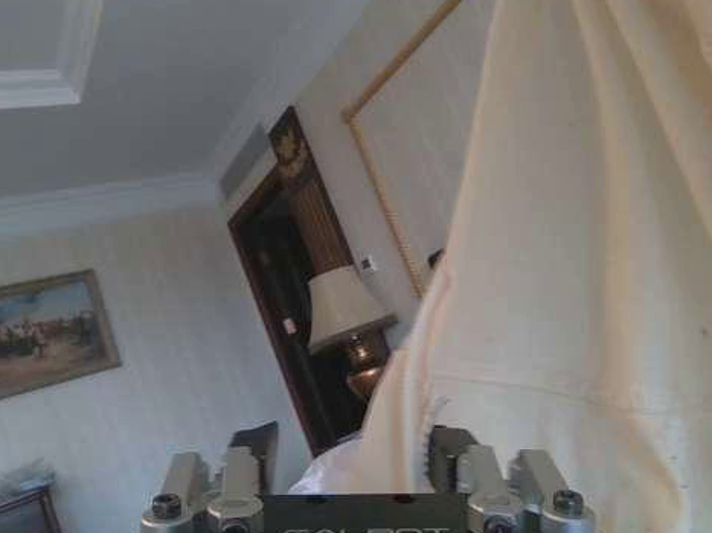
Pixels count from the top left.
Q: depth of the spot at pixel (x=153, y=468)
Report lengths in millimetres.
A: 3309
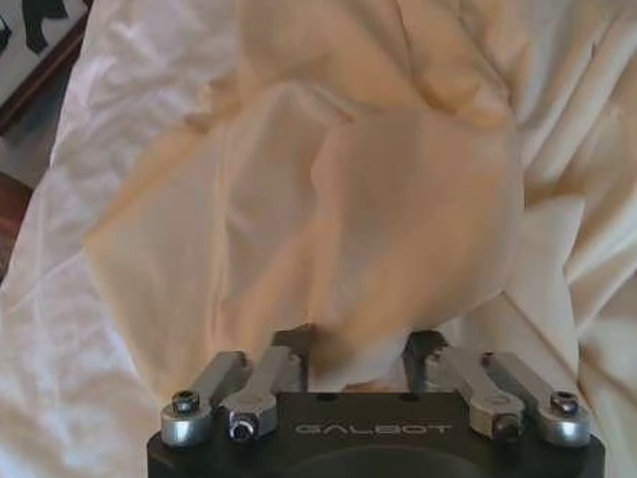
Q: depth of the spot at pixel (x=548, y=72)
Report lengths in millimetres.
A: 245
